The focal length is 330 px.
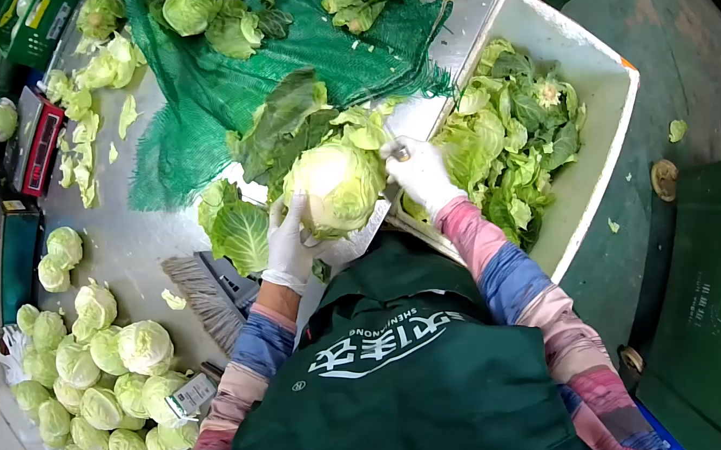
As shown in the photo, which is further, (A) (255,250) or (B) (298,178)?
(A) (255,250)

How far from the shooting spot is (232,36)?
58.9 cm

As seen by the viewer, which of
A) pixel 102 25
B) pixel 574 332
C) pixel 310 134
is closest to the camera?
pixel 574 332

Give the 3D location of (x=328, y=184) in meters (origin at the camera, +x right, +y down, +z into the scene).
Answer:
(-0.042, -0.054, 0.437)

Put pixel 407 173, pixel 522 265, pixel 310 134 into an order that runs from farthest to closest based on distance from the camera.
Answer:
1. pixel 310 134
2. pixel 407 173
3. pixel 522 265

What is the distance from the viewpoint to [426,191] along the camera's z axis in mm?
415

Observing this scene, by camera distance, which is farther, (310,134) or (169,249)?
(169,249)

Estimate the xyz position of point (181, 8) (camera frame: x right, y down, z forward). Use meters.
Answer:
(-0.366, -0.442, 0.499)

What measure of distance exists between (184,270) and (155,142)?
286 millimetres

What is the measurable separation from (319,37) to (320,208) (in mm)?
355

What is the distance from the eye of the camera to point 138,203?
565 millimetres

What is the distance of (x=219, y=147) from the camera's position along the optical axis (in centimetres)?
58.2

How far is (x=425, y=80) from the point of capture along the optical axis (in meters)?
0.535

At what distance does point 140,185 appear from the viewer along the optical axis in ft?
1.892

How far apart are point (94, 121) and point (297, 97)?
592 millimetres

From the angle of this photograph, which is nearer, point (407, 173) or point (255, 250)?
point (407, 173)

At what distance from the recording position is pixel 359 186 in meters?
0.447

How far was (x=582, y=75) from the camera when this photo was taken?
730 mm

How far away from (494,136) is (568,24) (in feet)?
1.201

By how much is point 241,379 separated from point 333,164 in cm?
30.2

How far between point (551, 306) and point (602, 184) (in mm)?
484

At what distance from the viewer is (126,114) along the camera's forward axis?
633 millimetres

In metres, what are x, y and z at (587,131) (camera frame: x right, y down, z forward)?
(0.664, -0.256, 0.769)
